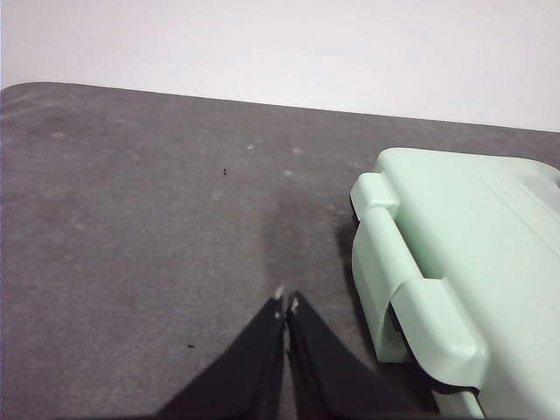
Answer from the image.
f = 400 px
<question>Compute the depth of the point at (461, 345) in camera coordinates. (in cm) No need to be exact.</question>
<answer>18 cm</answer>
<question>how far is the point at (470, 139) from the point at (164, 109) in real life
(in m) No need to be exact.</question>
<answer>0.50 m</answer>
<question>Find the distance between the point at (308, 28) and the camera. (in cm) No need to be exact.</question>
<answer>64 cm</answer>
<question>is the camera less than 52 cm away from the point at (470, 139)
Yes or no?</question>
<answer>no</answer>
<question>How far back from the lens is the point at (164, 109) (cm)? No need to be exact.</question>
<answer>61 cm</answer>
